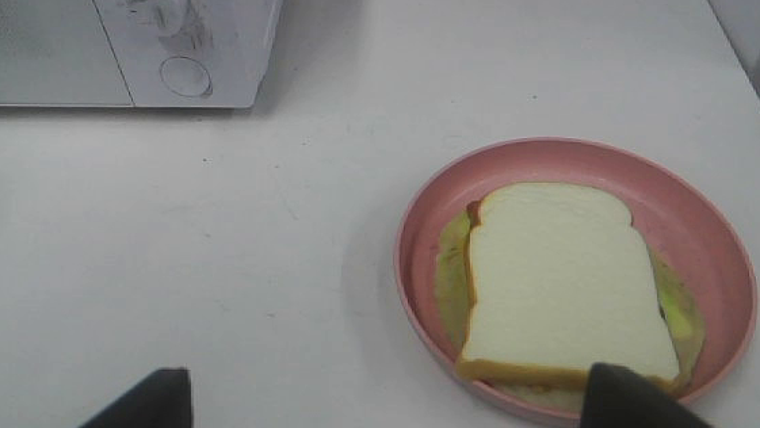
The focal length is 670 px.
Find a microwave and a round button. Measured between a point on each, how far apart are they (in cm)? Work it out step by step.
Microwave: pixel (65, 22), depth ≈ 46.8 cm
Round button: pixel (186, 76), depth ≈ 50.0 cm
Difference across the image ≈ 7.8 cm
Depth difference = 50.0 - 46.8 = 3.2 cm
Distance = √(difference across the image² + depth difference²) = √(7.8² + 3.2²) = 8.4 cm
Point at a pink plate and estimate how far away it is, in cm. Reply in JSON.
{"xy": [679, 224], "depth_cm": 43.5}
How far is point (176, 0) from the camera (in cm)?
43.6
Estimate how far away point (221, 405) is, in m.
0.376
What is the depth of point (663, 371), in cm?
33.6
